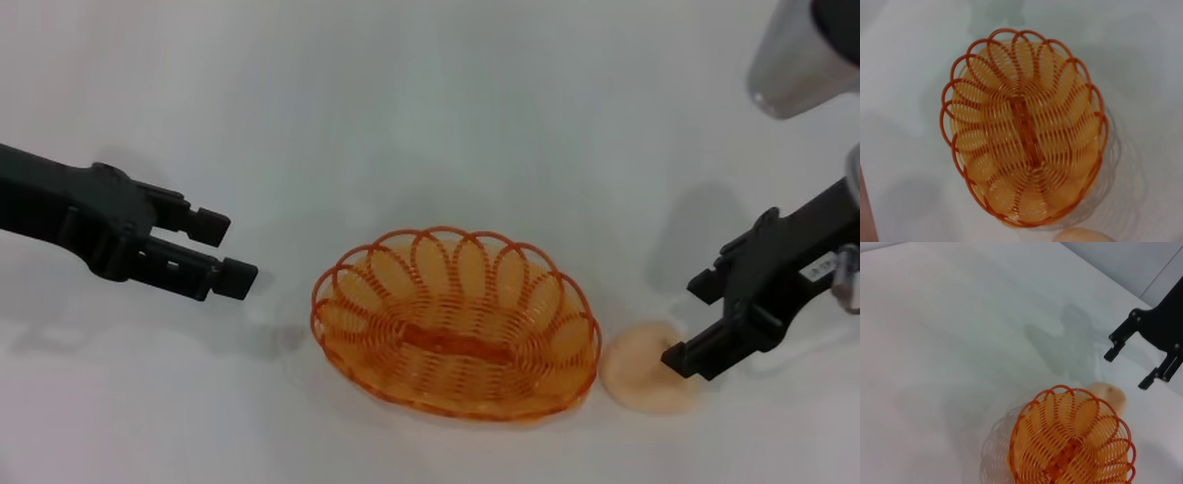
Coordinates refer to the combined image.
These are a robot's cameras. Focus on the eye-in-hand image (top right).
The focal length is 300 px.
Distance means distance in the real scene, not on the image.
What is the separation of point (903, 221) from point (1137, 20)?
32.8cm

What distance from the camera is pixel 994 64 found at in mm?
315

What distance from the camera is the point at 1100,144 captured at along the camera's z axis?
0.827ft

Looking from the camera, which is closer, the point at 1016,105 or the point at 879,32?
the point at 1016,105

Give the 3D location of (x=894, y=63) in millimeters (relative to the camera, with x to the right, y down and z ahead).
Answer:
(-161, -73, 381)

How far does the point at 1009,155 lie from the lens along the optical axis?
0.927ft

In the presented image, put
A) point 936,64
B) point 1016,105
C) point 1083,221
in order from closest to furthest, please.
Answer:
1. point 1083,221
2. point 1016,105
3. point 936,64

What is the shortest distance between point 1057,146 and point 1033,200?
0.179 feet

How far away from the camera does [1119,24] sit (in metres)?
0.354

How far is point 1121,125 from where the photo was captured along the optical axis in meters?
0.299

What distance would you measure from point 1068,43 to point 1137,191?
179 mm

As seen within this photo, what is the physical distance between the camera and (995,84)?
31.7cm

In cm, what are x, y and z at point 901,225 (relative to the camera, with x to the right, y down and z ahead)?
(-11.7, 9.8, 29.2)

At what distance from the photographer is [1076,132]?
276mm

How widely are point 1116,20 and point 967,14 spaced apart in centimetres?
18.5

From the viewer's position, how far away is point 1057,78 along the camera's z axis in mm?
297

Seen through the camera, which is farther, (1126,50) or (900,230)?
(1126,50)
